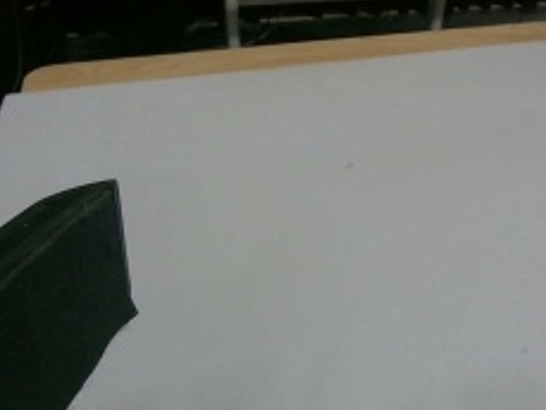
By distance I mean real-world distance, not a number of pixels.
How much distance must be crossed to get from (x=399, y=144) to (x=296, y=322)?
0.528 feet

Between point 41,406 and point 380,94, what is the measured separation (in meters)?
0.358

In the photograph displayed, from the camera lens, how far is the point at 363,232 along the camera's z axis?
10.66 inches

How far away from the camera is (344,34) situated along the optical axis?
6.959 feet

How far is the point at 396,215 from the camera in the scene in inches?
11.03

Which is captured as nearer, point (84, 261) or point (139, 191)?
point (84, 261)

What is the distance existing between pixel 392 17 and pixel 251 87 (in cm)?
192.5

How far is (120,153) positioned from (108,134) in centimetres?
2.7

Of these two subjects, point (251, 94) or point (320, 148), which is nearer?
point (320, 148)

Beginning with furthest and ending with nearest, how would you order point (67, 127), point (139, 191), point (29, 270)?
point (67, 127) → point (139, 191) → point (29, 270)

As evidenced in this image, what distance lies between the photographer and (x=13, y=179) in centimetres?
31.8

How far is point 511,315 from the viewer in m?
0.224

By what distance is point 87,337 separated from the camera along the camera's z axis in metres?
0.082

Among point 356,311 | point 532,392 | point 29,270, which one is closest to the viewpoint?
point 29,270

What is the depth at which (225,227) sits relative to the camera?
0.912 ft

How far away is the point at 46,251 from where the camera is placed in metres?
0.073

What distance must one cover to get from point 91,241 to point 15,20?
1400mm

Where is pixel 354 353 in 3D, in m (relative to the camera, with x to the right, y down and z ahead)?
(0.034, 0.061, 0.214)

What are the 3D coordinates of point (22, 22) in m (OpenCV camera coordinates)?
(-0.618, -0.455, 1.339)

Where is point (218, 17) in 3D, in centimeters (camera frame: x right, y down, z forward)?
(-20.1, -69.6, 192.8)

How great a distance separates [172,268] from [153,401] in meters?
0.069

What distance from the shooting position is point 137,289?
9.69 inches

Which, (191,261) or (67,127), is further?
(67,127)
